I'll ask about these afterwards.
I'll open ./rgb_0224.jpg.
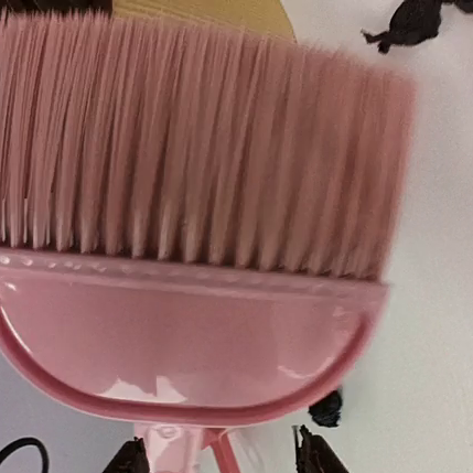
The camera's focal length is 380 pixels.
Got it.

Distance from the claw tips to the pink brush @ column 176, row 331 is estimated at four centimetres.
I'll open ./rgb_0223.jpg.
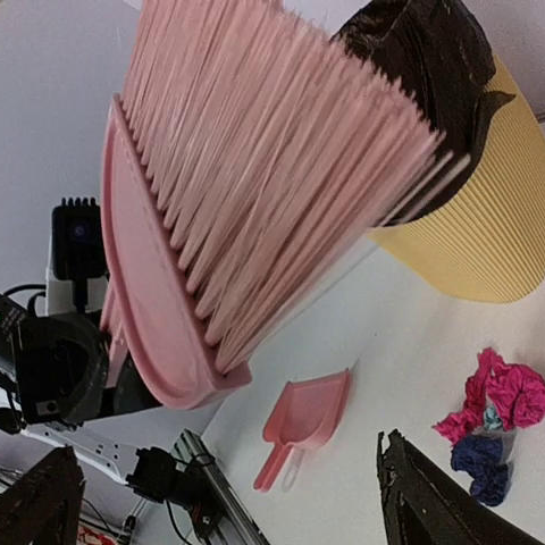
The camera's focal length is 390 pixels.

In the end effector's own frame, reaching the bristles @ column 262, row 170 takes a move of one centimetre right, seven centimetres up and one centimetre forward.
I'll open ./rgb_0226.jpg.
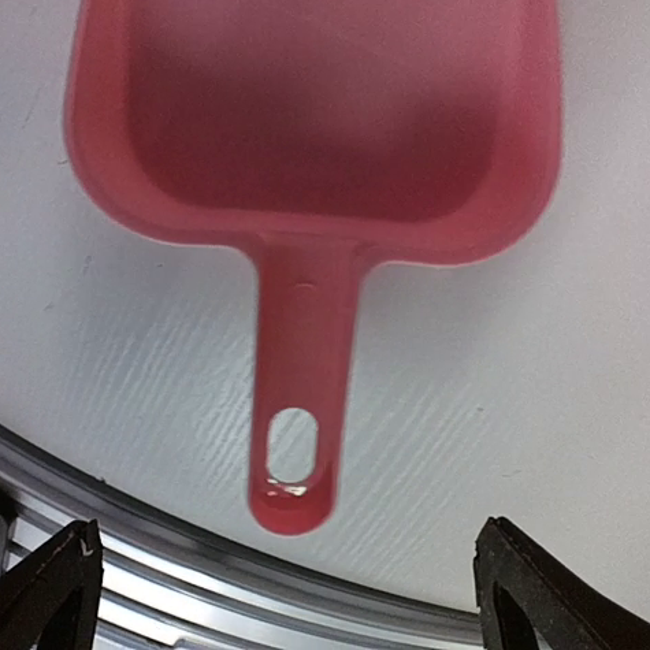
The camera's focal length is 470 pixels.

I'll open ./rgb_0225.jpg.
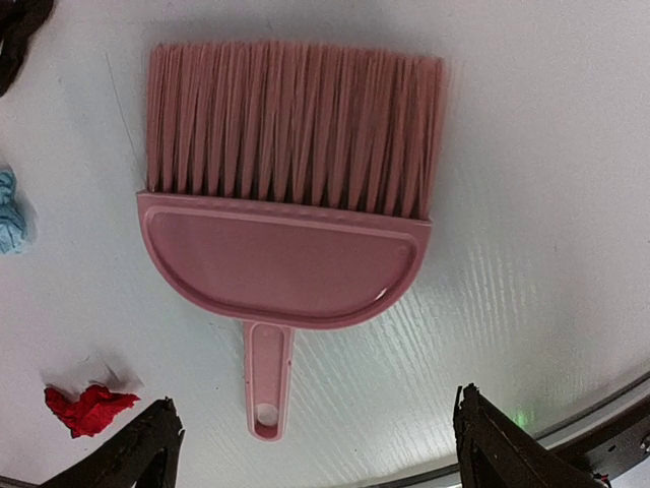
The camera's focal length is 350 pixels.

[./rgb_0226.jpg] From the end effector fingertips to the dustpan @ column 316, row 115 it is twelve centimetres.
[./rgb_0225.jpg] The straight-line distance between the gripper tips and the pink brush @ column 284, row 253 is seven centimetres.
